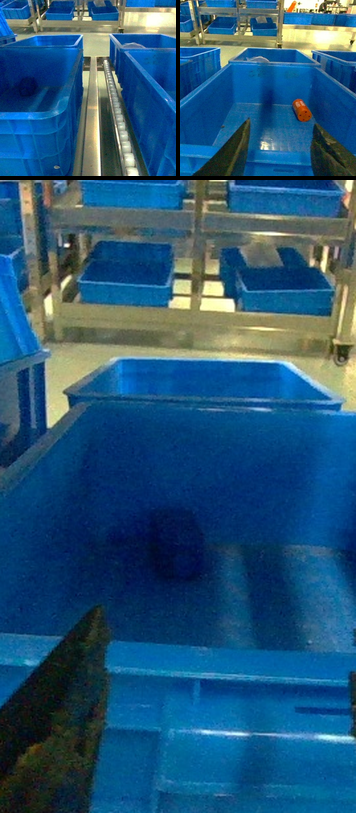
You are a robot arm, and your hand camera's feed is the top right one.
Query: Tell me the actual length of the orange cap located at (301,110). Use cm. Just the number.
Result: 8.3
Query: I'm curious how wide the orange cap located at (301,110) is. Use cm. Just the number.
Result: 4.4
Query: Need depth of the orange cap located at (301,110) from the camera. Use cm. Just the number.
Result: 45.8
